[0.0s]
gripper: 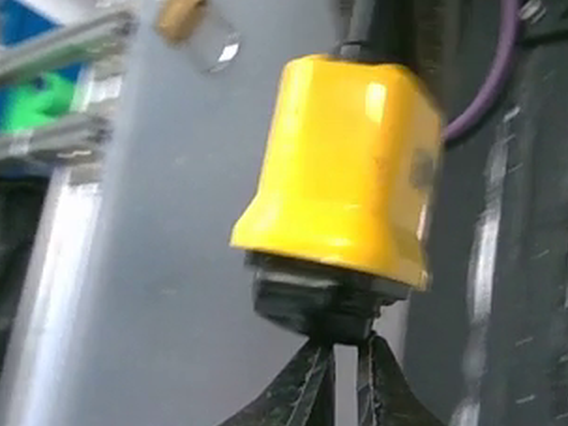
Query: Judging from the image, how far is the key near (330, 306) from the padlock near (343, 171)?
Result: About 0.021m.
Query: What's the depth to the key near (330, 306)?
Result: About 0.115m.
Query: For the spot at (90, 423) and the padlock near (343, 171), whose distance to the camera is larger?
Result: The spot at (90, 423).
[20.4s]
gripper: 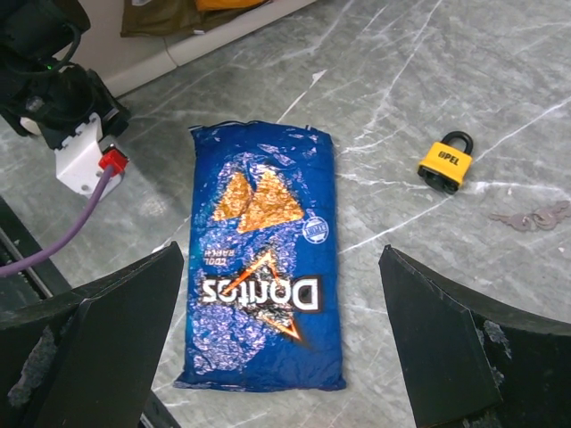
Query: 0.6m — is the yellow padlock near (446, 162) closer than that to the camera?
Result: Yes.
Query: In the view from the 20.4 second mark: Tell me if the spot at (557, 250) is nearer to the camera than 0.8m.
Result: Yes.
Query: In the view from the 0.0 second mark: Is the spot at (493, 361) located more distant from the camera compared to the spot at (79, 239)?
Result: No.
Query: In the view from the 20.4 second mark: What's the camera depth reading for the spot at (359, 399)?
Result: About 0.372m.
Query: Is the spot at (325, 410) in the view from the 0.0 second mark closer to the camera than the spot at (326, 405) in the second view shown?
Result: Yes.
